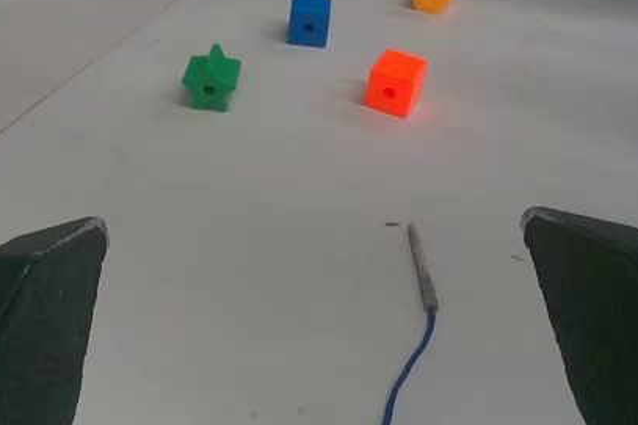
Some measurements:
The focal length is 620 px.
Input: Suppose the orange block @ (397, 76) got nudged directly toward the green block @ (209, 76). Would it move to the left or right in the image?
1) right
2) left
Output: 2
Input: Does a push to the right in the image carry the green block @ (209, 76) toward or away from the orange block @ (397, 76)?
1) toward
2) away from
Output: 1
